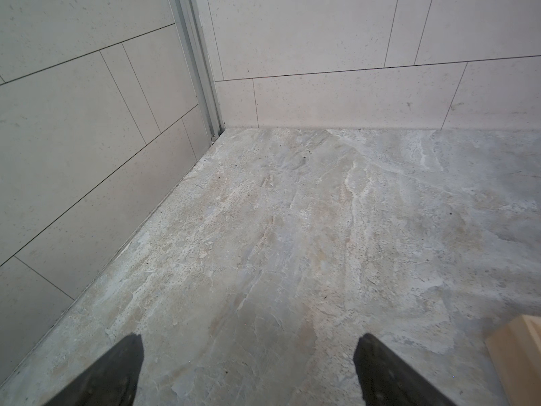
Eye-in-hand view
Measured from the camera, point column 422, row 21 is 34.8cm away.
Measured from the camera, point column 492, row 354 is 15.5cm away.
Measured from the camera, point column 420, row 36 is 35.8cm away.
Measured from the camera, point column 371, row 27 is 36.9cm away.
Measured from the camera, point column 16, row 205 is 19.7cm away.
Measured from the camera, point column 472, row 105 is 37.5cm away.
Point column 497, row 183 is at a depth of 26.4cm.
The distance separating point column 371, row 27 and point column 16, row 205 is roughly 49.8cm.
